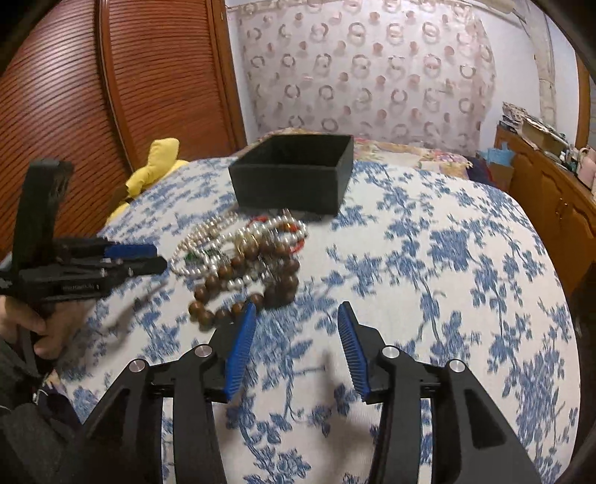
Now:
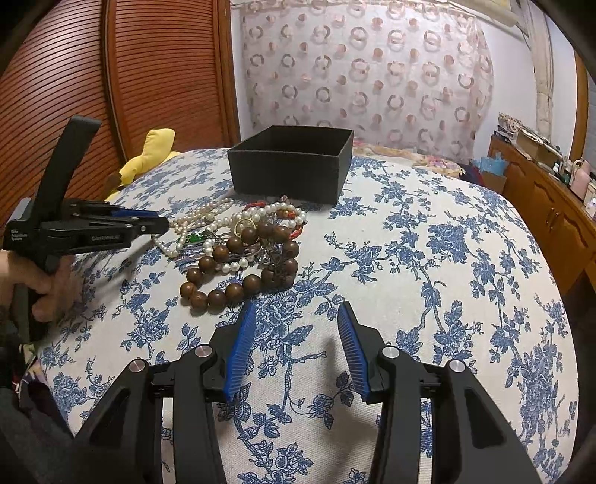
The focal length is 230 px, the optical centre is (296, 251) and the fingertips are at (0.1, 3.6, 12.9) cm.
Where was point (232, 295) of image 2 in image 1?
[237, 312]
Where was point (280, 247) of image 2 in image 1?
[282, 263]
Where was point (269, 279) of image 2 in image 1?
[271, 295]
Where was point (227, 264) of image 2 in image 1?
[231, 281]
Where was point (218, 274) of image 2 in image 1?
[223, 291]
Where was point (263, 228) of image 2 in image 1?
[264, 246]
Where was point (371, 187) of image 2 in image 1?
[373, 193]
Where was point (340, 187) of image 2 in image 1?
[340, 197]
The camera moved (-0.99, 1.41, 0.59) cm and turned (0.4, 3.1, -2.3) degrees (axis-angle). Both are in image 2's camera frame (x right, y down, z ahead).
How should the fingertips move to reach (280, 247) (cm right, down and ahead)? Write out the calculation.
Same point in image 1: (282, 263)
Lens distortion: small
Corrected for the turn = (282, 263) rotated by (-0.4, -3.1, 2.3) degrees = (269, 264)
Shift in y = 264 - 247 = 17 px
Pixels from centre = 264 - 251 = 13 px
Depth = (focal length * move down - pixels from centre * move ahead) / shift = (230 * 1.41 - 13 * 0.59) / 17 = (324.3 - 7.67) / 17 = 316.63 / 17 = 18.6 cm
Right of the camera = (x - centre x) * depth / focal length = (280 - 296) * 18.6 / 230 = -1.3 cm
Down from the camera = (y - centre y) * depth / focal length = (247 - 251) * 18.6 / 230 = -0.3 cm
From the fingertips = (right, down, depth) - fingertips = (-1.3, -0.3, 18.6) - (0.1, 3.6, 12.9) = (-1.4, -3.9, 5.7) cm
Between the fingers? no
